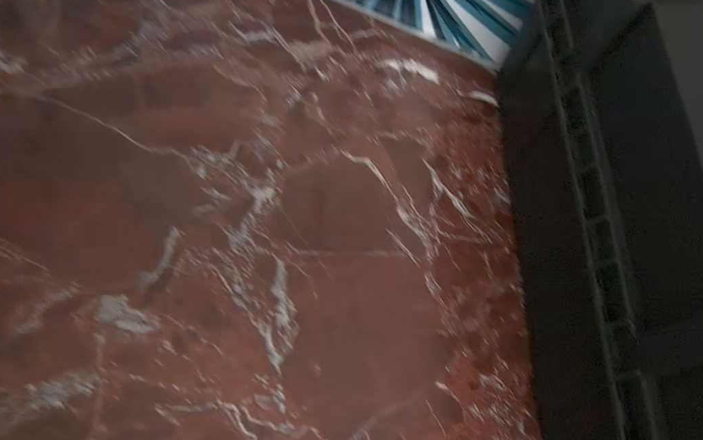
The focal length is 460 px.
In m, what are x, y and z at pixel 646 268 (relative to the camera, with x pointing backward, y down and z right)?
(-0.211, 0.022, 0.150)

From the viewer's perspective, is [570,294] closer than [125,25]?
Yes

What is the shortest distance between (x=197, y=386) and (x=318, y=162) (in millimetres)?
166

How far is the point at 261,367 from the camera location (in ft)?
0.912

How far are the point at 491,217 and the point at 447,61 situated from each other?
15.3 centimetres

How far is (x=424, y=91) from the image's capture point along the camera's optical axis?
41.3 cm

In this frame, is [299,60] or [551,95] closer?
[551,95]

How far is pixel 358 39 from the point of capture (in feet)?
1.384

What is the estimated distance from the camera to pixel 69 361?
0.263 m

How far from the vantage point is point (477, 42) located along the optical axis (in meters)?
0.470

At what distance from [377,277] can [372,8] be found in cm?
26.7

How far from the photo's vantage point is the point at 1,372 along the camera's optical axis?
0.255 meters

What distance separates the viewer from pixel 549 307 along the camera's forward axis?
293 mm

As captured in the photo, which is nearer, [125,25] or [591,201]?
[591,201]

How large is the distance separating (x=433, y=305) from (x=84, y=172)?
0.232 m

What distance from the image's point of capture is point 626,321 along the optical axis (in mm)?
210

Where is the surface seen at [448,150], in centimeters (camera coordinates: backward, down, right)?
(-38.9, -5.4, 8.4)
